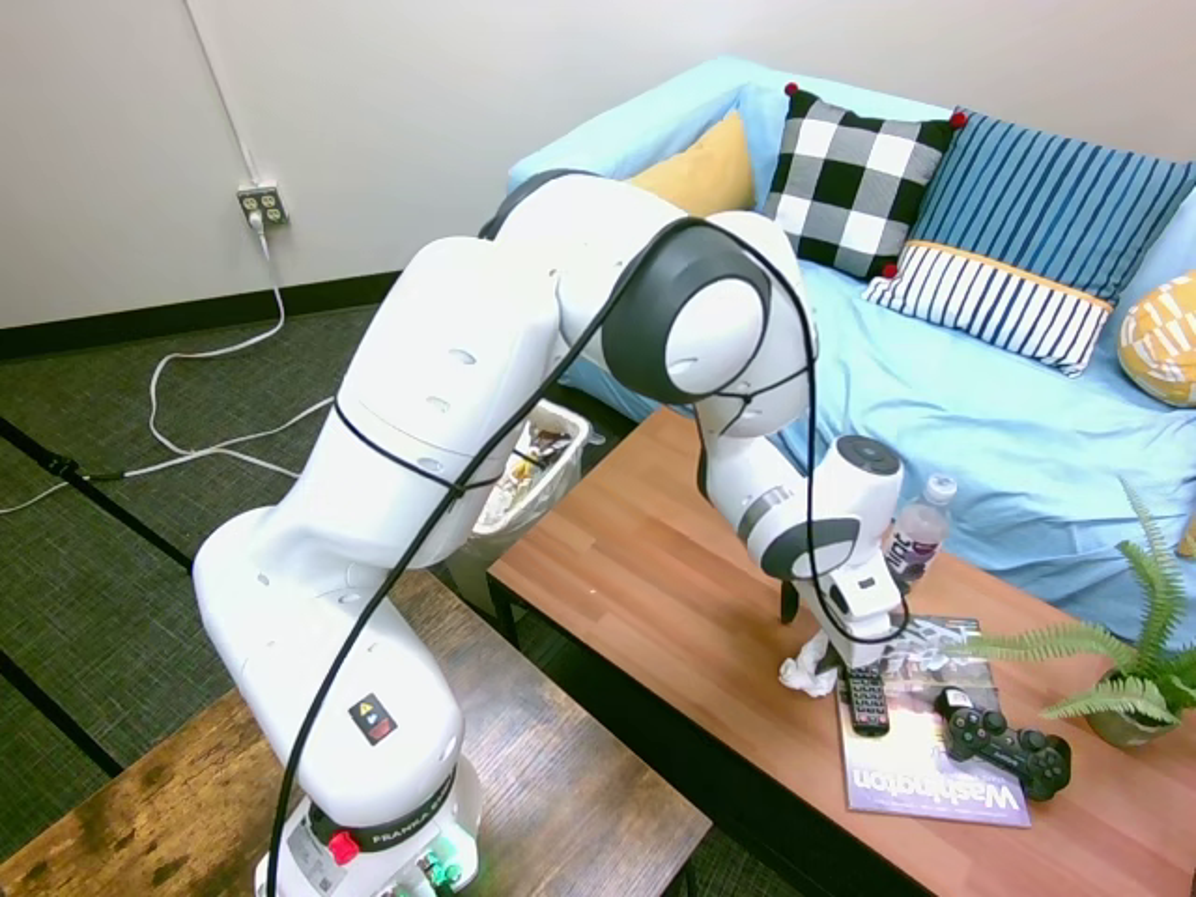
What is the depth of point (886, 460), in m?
0.727
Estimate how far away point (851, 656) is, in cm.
81.5
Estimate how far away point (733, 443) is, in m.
0.759
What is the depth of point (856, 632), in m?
0.791
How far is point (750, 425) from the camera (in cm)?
57.3
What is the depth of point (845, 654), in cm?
83.1
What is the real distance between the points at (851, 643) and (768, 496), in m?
0.210
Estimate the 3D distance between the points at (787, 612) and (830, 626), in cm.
12.5
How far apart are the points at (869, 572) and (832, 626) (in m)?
0.091
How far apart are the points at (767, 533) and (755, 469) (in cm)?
7.4
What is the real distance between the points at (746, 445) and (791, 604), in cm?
29.7
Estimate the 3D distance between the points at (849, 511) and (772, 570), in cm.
9.7
